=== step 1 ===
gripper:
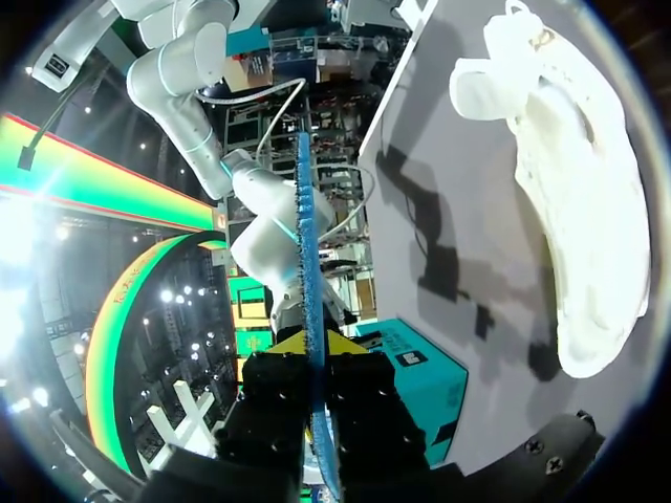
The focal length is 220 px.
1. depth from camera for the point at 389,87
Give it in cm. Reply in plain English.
The distance between the lens and the point at 389,87 is 45 centimetres.
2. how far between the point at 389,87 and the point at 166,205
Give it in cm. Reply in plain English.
The real-world distance between the point at 389,87 and the point at 166,205 is approximately 511 centimetres.
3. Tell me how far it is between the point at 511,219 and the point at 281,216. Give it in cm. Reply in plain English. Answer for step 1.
The Euclidean distance from the point at 511,219 to the point at 281,216 measures 32 centimetres.
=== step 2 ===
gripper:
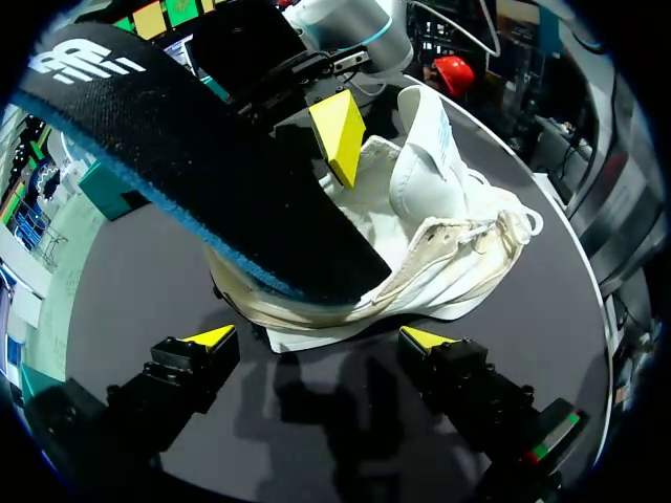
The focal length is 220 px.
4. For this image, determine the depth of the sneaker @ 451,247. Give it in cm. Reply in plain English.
From the lens, the sneaker @ 451,247 is about 11 centimetres away.
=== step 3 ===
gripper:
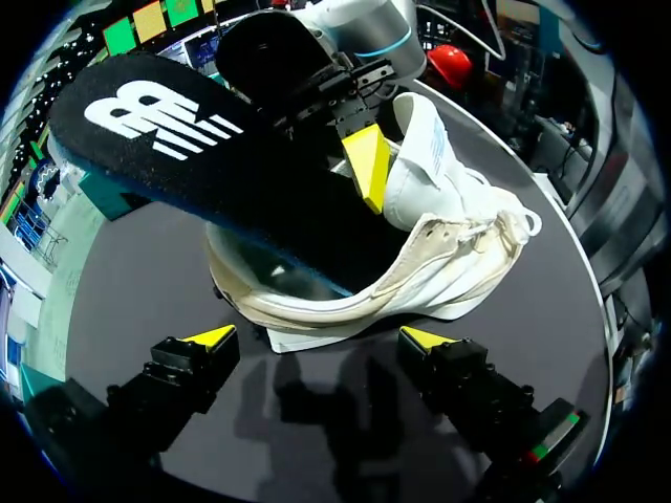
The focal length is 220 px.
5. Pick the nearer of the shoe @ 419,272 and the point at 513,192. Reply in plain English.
The nearer to the camera, of the shoe @ 419,272 and the point at 513,192, is the shoe @ 419,272.
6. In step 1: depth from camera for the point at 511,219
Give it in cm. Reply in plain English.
The distance between the lens and the point at 511,219 is 20 centimetres.
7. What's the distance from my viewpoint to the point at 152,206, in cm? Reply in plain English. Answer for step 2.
The distance from the camera to the point at 152,206 is 33 centimetres.
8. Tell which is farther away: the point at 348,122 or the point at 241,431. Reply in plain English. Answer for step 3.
Comparing the point at 348,122 with the point at 241,431, the object at greater depth is the point at 241,431.
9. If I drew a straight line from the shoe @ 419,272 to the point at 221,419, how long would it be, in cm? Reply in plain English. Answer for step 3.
Between the shoe @ 419,272 and the point at 221,419, the distance is 21 centimetres.
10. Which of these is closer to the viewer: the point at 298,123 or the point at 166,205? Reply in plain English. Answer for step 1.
Of the two, the point at 298,123 and the point at 166,205, the one nearest the camera is the point at 298,123.
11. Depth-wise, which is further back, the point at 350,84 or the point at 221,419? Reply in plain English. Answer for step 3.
Of the point at 350,84 and the point at 221,419, the one sitting further away is the point at 221,419.
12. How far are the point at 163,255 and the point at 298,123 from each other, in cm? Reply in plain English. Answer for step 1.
The actual distance between the point at 163,255 and the point at 298,123 is close to 369 centimetres.
